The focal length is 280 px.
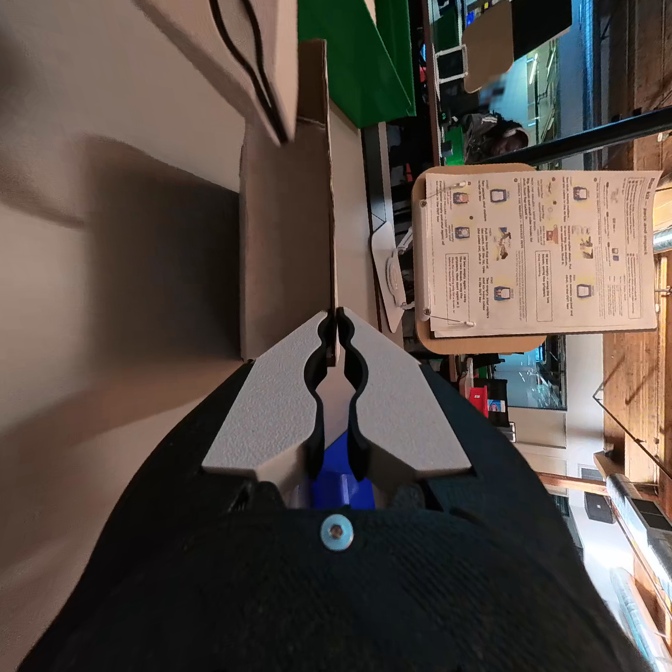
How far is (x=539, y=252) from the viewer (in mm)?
506

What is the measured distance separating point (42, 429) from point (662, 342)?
634.6cm

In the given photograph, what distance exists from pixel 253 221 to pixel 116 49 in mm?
147

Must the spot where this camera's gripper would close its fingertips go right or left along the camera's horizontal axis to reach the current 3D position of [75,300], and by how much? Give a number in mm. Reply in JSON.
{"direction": "left", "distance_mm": 142}

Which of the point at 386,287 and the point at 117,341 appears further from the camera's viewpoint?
the point at 386,287

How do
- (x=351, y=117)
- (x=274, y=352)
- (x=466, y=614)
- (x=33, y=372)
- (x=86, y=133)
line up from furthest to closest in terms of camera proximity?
1. (x=351, y=117)
2. (x=86, y=133)
3. (x=33, y=372)
4. (x=274, y=352)
5. (x=466, y=614)

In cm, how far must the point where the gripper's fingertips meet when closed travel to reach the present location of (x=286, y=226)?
5.6

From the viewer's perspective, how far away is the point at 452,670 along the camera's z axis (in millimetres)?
37

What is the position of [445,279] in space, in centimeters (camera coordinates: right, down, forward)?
(19.5, -10.1, 50.5)

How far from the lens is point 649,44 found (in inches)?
170.08

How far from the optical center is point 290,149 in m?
0.157

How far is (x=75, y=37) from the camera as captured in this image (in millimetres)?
159

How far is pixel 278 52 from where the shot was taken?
4.02 inches

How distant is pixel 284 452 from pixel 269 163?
0.154 meters

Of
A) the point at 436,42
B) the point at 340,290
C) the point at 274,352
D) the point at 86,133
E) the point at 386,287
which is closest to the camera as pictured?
the point at 274,352

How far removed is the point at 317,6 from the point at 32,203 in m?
0.329

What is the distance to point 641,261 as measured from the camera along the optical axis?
0.529 metres

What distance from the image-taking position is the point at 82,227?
6.23 inches

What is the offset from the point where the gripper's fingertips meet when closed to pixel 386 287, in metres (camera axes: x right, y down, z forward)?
(0.112, -0.092, 0.470)

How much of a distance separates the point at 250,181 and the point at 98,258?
10.0 cm

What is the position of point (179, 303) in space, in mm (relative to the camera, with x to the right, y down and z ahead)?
(-115, -24, 206)

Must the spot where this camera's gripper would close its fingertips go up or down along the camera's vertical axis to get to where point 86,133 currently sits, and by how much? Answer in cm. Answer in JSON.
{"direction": "up", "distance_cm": 10.2}

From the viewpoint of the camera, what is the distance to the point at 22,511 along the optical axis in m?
0.133

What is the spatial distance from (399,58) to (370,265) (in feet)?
1.124

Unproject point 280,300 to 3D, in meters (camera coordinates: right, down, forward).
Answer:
(-0.032, -0.020, 0.163)

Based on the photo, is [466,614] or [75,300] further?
[75,300]

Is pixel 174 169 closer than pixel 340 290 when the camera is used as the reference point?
Yes
